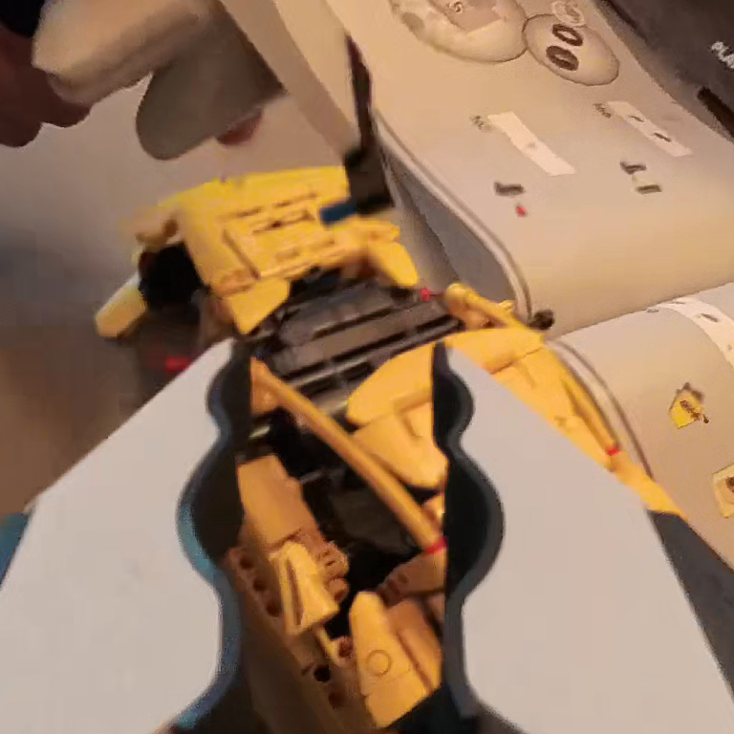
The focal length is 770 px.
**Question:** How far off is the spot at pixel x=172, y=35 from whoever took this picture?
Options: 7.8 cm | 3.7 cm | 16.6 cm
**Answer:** 16.6 cm

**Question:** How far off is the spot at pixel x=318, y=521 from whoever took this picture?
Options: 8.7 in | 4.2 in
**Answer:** 8.7 in

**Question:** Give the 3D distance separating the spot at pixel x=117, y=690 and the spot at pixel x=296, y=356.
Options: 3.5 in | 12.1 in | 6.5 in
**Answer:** 6.5 in

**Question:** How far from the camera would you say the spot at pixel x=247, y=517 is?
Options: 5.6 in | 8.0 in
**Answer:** 8.0 in

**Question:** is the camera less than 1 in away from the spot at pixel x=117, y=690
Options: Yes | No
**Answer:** No

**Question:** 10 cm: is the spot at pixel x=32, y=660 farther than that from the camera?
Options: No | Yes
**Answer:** No

